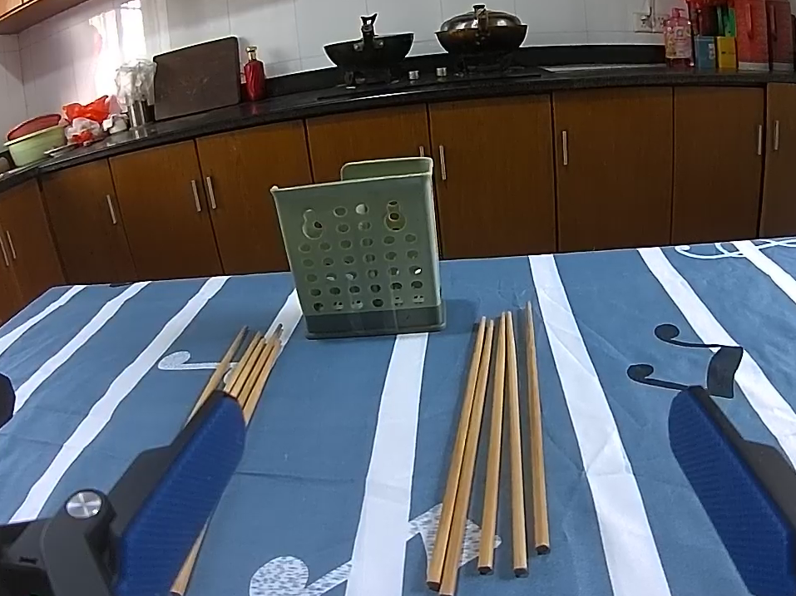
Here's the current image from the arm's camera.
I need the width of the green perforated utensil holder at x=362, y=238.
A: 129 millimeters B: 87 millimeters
A
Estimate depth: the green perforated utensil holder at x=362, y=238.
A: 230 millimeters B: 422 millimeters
B
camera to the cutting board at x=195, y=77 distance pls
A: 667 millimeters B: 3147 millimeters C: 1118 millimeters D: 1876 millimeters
D
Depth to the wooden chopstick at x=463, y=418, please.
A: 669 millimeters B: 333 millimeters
B
